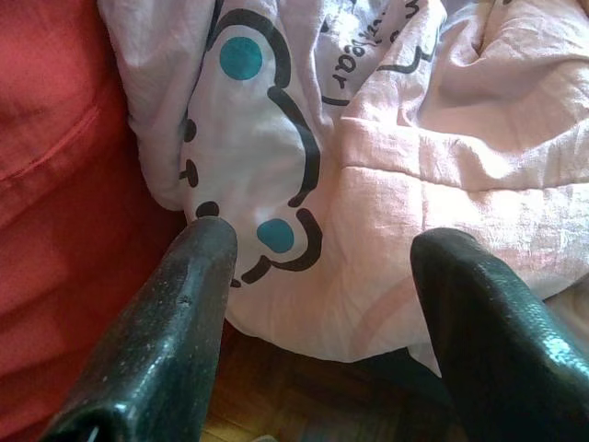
For the spot at pixel (198, 215) versus the spot at pixel (516, 280), closer to the camera is the spot at pixel (516, 280).
The additional distance from the camera to the spot at pixel (274, 161), beyond the spot at pixel (141, 290), is 0.190 m.
From where the picture was taken, the spot at pixel (567, 257) is about 0.169 m away.
Of the spot at pixel (549, 262) and the spot at pixel (290, 340), the one sitting further away is the spot at pixel (290, 340).
